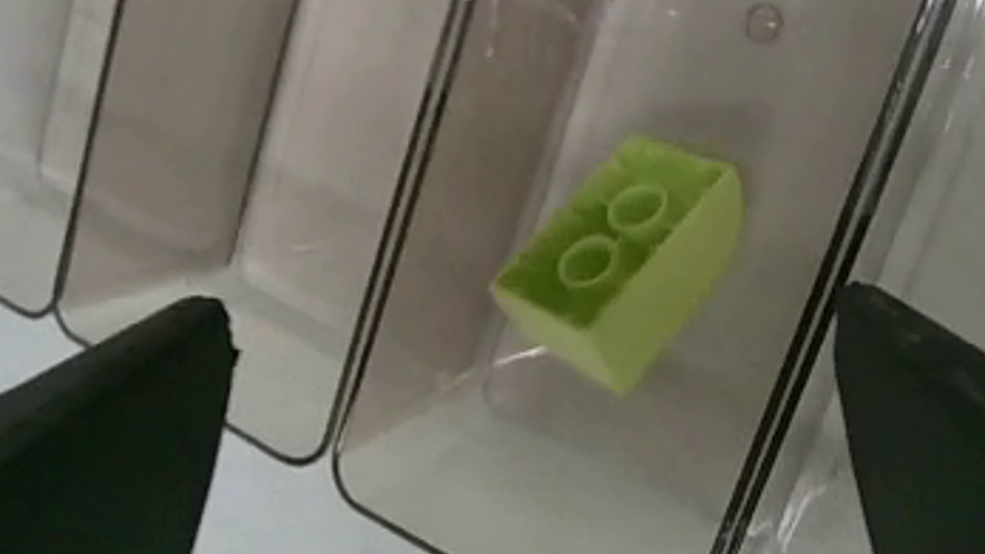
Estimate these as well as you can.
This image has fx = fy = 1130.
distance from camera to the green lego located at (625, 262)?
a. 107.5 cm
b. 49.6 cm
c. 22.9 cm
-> c
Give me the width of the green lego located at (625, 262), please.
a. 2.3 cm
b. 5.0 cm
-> b
